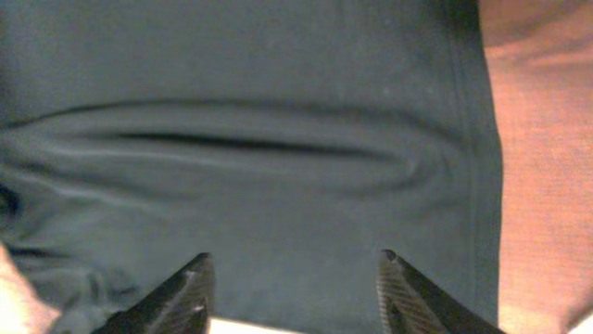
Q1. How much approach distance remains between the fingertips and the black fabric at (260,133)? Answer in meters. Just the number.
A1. 0.176

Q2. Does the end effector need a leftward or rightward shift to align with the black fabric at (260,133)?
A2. left

